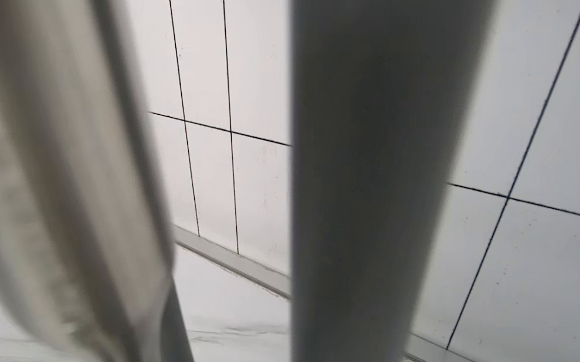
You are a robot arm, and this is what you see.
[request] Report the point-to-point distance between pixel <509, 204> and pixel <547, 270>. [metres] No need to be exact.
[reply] The distance separating pixel <509, 204> and pixel <547, 270> is roughly 0.05 meters.
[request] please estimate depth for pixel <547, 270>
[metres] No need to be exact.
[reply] The range from the camera to pixel <547, 270> is 0.31 meters.
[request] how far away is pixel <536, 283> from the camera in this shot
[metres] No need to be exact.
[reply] The camera sees pixel <536, 283> at a depth of 0.32 meters.
